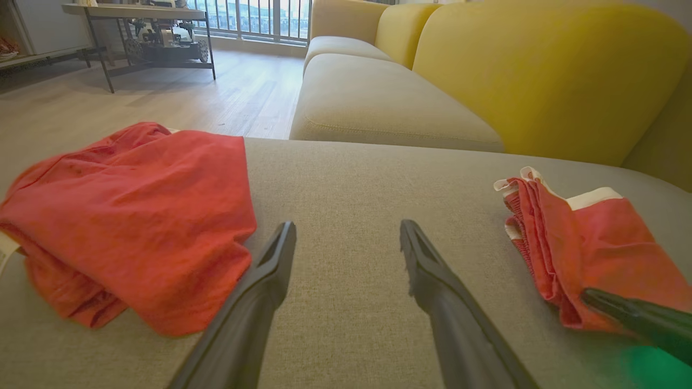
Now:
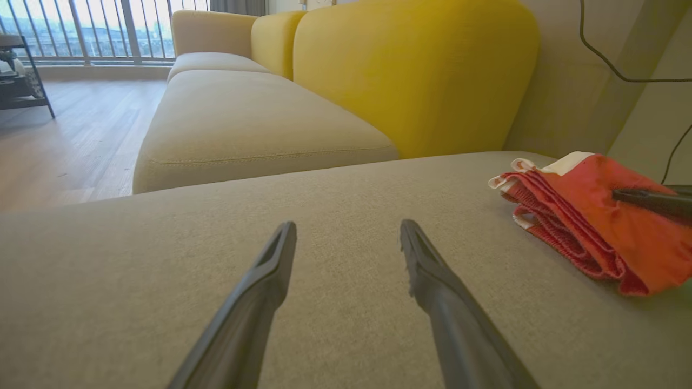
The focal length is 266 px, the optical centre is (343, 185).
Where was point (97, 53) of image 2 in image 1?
[247, 28]
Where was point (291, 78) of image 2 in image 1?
[410, 67]
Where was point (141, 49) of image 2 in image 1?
[281, 28]
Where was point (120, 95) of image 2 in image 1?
[262, 67]
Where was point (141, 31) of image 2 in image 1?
[284, 11]
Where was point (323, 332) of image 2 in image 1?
[440, 230]
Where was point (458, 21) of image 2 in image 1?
[596, 34]
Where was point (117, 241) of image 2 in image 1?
[316, 161]
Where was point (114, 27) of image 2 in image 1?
[264, 6]
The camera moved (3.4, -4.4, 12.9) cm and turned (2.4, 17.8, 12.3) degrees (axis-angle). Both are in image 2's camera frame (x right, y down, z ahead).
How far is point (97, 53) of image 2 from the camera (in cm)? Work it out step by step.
Same point in image 1: (247, 28)
Lens distortion: too large to triangulate
Estimated depth ≈ 229.0 cm
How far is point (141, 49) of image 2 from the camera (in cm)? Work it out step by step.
Same point in image 1: (281, 28)
Lens distortion: too large to triangulate
Estimated depth ≈ 242.8 cm
